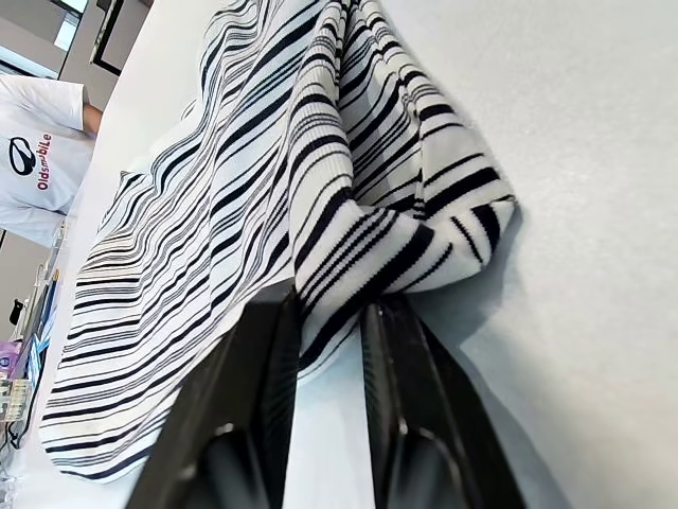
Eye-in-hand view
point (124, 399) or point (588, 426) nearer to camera point (588, 426)
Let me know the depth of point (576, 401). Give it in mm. 67
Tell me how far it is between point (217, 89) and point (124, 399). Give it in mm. 216
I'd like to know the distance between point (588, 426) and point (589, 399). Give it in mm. 5
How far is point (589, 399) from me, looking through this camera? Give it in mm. 66
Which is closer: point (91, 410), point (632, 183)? point (632, 183)
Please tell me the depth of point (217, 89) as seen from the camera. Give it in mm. 229
